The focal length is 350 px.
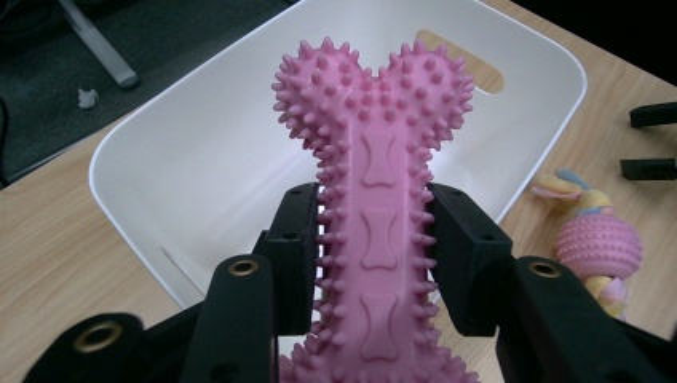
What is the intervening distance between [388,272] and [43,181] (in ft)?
1.300

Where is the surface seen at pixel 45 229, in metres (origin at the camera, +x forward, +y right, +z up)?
(0.311, -0.266, -0.034)

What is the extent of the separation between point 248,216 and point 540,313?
0.285 meters

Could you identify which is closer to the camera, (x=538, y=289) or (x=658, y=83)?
(x=538, y=289)

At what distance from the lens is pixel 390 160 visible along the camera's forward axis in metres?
0.077

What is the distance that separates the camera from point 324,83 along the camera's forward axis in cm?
8.0

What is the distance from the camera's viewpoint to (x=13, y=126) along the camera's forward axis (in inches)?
46.00

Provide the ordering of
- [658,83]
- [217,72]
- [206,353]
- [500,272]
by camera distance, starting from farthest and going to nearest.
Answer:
[658,83] → [217,72] → [500,272] → [206,353]

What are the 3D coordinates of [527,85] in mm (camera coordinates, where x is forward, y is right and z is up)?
(245, 134, 76)

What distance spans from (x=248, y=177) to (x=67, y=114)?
49.81 inches

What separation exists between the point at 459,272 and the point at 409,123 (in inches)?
1.37

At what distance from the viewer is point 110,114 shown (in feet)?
3.950

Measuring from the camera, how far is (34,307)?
0.921 feet

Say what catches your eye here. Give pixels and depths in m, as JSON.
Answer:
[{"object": "pink spiky rubber bone", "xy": [376, 240], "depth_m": 0.072}, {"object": "white plastic bin", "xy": [144, 136], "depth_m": 0.200}]

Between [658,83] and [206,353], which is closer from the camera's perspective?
[206,353]

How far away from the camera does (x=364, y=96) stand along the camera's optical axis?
0.079 m

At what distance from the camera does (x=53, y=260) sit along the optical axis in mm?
298

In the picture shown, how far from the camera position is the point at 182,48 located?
1355 mm
